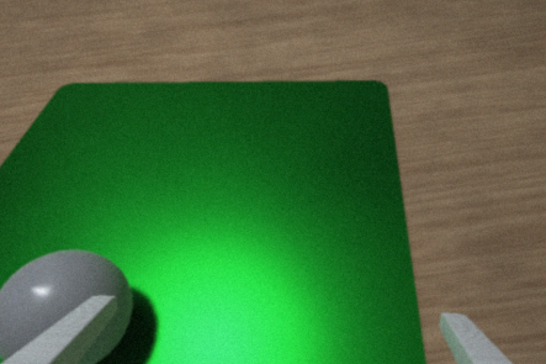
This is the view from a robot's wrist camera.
> Which of these is nearer to the robot's fingertips: the spot at column 406, row 231 or the ball at column 56, row 297?
The ball at column 56, row 297 is nearer.
> Distance between end-effector fingertips and the spot at column 114, row 209? Round it.
About 17 centimeters from the spot at column 114, row 209.
> Do you know how far the fingertips are from the spot at column 11, row 206? Round it.
It measures 23 centimeters.
